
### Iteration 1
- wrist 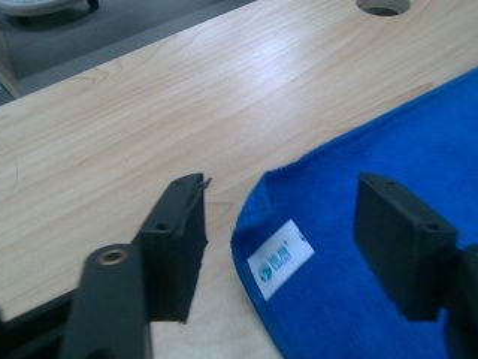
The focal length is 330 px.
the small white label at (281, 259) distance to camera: 156 millimetres

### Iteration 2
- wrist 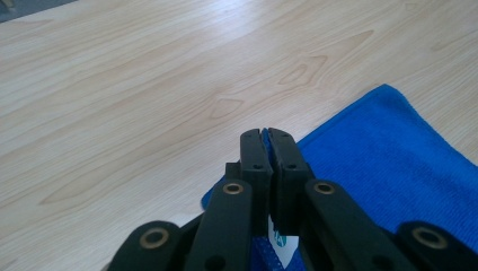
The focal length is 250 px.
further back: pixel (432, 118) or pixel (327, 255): pixel (432, 118)
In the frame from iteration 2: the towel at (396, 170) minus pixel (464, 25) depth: -90 millimetres
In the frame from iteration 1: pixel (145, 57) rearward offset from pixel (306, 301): 133 millimetres
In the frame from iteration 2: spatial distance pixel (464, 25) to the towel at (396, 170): 221 millimetres
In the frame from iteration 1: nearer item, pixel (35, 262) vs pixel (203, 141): pixel (35, 262)
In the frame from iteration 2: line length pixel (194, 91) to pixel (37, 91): 123 millimetres
